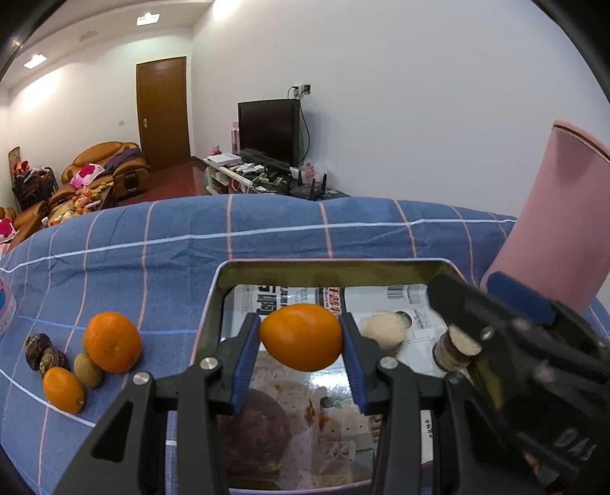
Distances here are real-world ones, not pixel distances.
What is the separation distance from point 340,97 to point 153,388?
1405mm

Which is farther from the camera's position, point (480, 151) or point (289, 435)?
point (480, 151)

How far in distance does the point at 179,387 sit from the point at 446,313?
0.108 m

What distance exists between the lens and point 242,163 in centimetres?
173.0

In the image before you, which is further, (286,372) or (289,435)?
(286,372)

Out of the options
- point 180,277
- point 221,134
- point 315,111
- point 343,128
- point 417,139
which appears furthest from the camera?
point 221,134

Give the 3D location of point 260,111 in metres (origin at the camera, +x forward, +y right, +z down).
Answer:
(1.399, -0.267, -1.058)

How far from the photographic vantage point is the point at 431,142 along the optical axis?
0.793 meters

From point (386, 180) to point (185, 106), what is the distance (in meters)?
3.842

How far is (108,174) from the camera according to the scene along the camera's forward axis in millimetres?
2181

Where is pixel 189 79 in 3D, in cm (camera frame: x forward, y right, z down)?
(276.5, -185.7, -311.0)

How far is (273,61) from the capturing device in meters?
1.307

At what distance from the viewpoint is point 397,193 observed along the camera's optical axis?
1.043m

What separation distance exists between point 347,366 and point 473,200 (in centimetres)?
99.1

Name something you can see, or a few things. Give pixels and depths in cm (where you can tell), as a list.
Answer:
- open metal tin (331, 265): 18.1 cm
- mandarin (112, 342): 11.5 cm
- longan (88, 368)
- orange kumquat (300, 336): 9.8 cm
- tall pink container (560, 229)
- blue checked cloth (153, 247): 19.3 cm

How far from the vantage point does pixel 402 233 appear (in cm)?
21.8

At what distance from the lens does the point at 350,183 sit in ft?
4.103

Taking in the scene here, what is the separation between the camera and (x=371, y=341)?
92 mm
